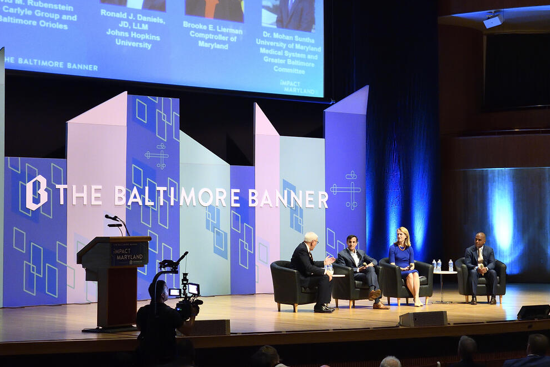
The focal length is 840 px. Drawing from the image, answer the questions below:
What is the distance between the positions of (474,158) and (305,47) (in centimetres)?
375

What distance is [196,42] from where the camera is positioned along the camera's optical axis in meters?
10.6

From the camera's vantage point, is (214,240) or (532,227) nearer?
(214,240)

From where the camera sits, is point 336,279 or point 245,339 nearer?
point 245,339

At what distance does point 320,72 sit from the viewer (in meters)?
11.9

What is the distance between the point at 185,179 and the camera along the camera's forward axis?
1078cm

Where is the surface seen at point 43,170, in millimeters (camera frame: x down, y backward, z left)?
(-153, -9631, 2630)

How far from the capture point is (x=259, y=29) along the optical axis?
11.2 meters

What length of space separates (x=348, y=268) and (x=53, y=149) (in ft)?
12.2

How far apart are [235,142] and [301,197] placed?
47.2 inches

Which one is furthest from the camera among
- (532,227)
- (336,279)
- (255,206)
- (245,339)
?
(532,227)

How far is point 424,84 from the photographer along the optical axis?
13.6 m

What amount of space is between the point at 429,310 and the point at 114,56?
4.67 m

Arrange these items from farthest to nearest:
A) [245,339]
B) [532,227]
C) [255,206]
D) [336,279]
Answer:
1. [532,227]
2. [255,206]
3. [336,279]
4. [245,339]

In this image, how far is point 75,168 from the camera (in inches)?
388

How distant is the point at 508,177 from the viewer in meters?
13.5

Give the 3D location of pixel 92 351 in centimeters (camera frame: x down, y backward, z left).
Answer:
(124, -633, 135)

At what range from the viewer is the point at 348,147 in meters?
12.3

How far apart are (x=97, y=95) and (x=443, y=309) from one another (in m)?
4.79

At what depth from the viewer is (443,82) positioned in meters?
14.1

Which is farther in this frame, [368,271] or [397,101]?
[397,101]

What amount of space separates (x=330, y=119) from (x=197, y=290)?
155 inches

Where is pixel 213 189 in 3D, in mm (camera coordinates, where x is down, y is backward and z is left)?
(79, -10962, 802)
